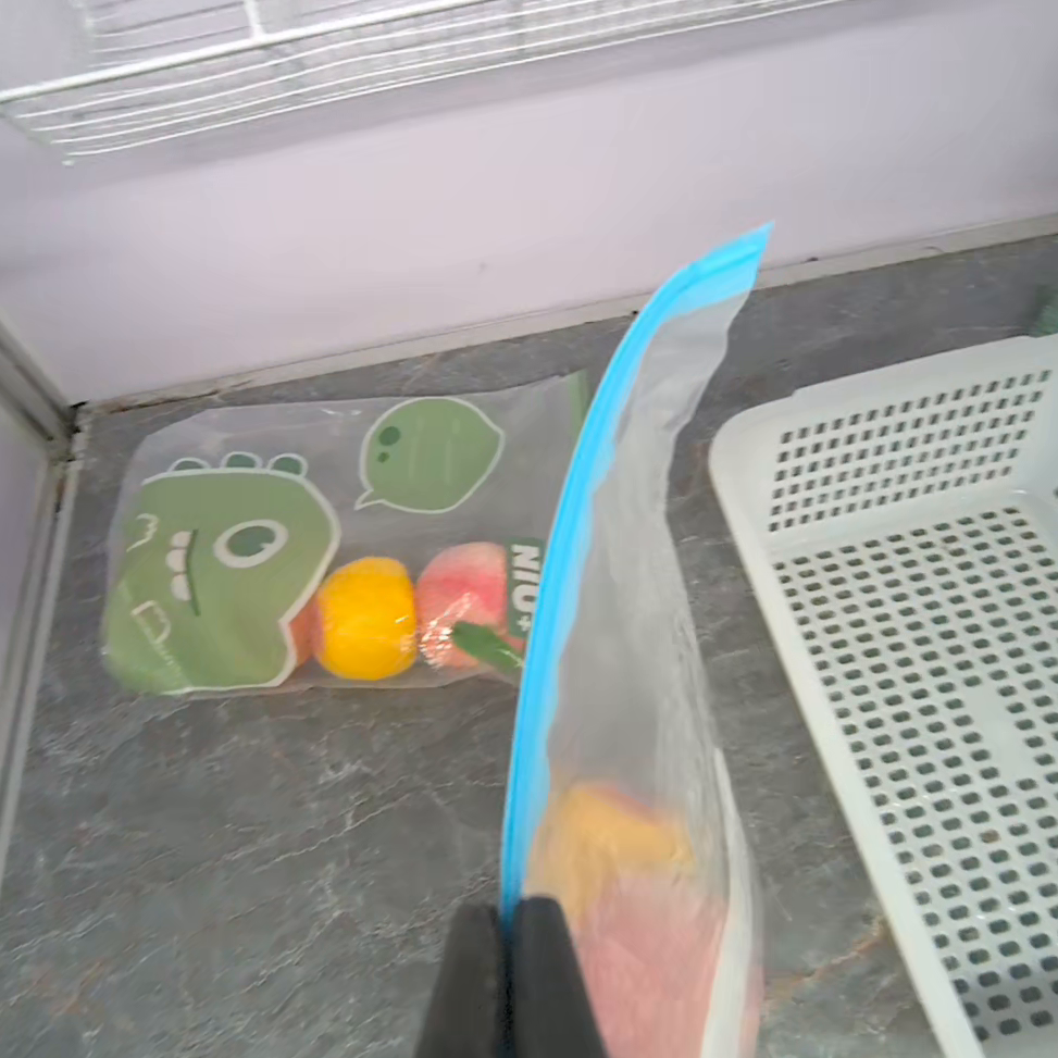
How wide does the yellow fruit at <365, 596> measure?
=> Probably around 5.8 cm.
How far does the bag at <322, 532> sit from the yellow fruit at <365, 596>?
=> Roughly 5.6 cm.
